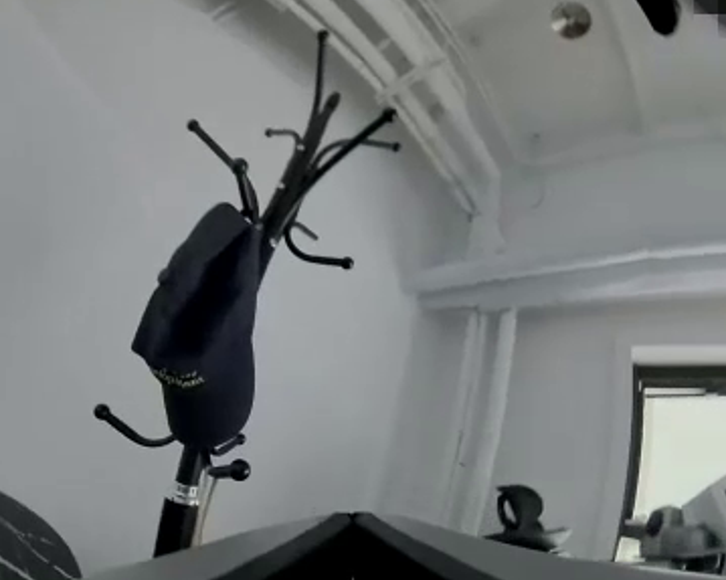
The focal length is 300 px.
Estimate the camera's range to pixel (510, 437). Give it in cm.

130.6 cm.

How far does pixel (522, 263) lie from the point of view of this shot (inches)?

53.9 in, roughly.

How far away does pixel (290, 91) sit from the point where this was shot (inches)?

Its depth is about 54.4 in.

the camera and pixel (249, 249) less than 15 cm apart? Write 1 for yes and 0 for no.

0

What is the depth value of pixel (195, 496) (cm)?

Looks like 29.7 cm.

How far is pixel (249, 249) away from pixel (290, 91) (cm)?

Around 138.9 cm, point to point.

